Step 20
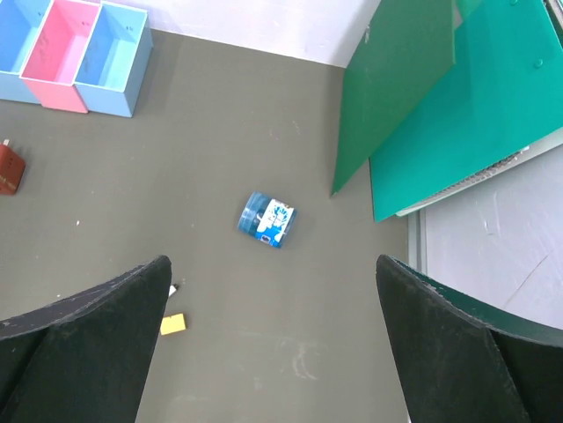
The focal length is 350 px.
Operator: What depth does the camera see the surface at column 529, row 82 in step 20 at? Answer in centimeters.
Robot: 34.3
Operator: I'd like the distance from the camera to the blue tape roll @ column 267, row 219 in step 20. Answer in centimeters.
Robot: 49.0
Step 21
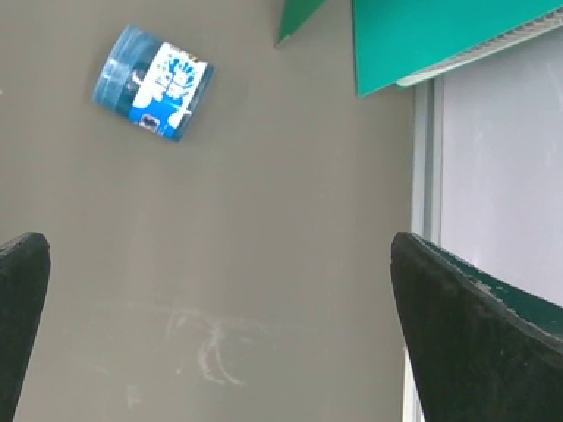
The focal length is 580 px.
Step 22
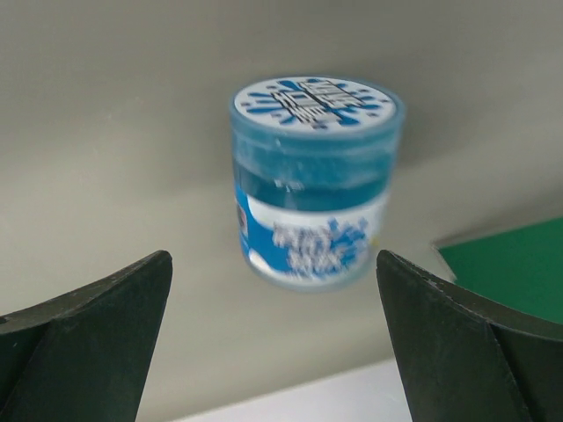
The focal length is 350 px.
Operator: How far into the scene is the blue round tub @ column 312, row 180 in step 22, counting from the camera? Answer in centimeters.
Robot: 11.3
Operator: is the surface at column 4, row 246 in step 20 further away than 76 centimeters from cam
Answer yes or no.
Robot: No.
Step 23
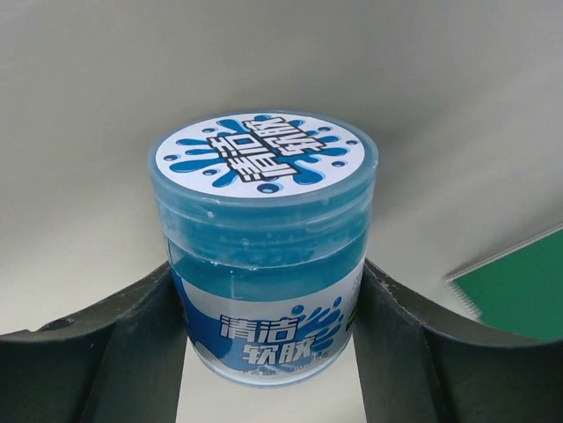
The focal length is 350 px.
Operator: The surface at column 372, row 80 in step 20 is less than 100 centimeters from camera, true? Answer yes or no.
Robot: Yes.
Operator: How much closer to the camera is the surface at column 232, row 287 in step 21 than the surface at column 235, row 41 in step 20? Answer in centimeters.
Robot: 20.9
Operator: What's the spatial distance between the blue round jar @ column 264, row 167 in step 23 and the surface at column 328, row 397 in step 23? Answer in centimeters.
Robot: 20.6
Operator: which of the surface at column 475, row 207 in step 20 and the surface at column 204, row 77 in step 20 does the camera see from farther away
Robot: surface at column 204, row 77 in step 20
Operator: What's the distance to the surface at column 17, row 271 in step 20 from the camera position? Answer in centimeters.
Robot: 47.4
